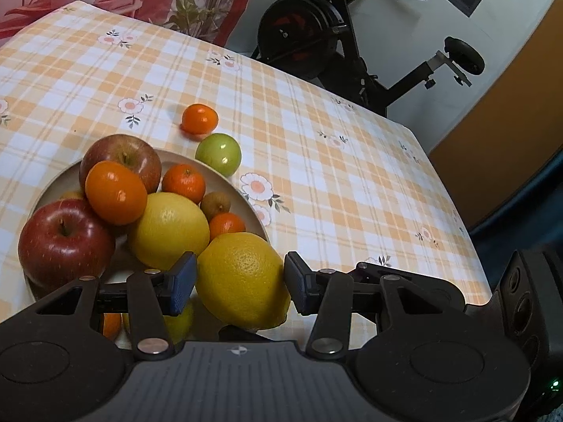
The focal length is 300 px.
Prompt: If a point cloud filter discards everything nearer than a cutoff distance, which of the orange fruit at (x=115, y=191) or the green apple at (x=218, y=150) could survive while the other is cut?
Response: the green apple

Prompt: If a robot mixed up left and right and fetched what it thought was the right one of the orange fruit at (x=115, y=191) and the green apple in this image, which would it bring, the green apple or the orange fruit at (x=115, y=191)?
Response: the orange fruit

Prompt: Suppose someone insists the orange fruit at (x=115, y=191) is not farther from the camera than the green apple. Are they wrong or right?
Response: right

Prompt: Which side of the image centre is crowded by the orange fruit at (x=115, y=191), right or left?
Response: left

